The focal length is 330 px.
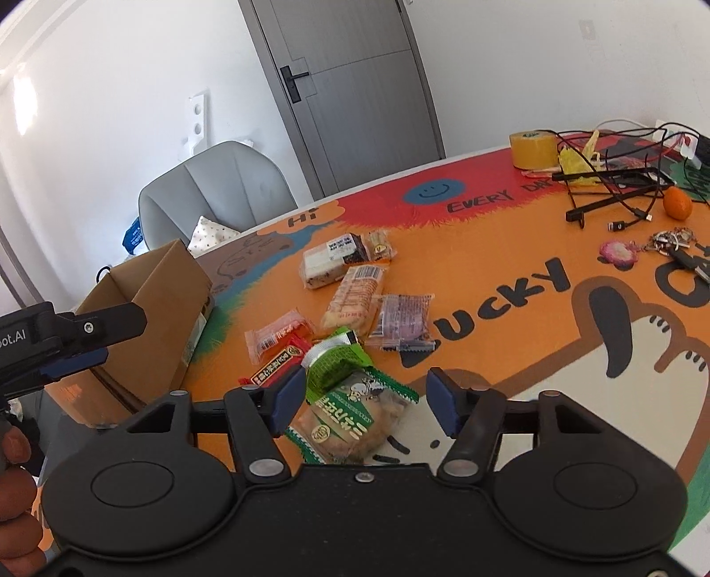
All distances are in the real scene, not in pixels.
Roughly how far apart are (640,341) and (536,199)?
0.816 feet

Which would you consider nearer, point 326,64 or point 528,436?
point 528,436

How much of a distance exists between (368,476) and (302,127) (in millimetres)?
1954

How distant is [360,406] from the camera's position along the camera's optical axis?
0.198 metres

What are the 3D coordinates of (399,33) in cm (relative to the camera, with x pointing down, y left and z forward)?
(-149.0, -19.9, 146.2)

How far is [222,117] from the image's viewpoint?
157.9 cm

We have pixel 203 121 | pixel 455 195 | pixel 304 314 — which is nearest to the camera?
pixel 304 314

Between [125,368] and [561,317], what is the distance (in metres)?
0.355

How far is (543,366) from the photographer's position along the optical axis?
0.200 meters

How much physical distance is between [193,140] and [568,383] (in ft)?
6.463

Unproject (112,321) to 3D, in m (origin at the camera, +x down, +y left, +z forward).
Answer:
(0.014, 0.128, 0.132)

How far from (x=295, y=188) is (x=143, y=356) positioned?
1.827m

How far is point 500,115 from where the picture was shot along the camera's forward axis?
110.9 cm

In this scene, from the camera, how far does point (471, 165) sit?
0.523 meters

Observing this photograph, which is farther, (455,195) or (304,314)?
(455,195)

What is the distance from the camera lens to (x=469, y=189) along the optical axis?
445 mm

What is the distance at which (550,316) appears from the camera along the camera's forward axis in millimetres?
231

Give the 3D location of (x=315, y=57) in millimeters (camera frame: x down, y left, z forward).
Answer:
(-1304, 275, 1485)

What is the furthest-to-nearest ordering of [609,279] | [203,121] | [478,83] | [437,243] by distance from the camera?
[203,121] → [478,83] → [437,243] → [609,279]

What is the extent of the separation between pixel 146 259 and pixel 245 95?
5.382ft

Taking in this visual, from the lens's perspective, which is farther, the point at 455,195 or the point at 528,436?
the point at 455,195

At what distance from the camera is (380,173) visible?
1.952 meters

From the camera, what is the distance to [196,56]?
132.9 centimetres
